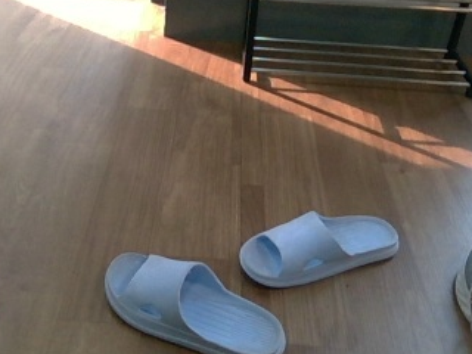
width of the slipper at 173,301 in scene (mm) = 103
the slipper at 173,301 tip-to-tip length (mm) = 243
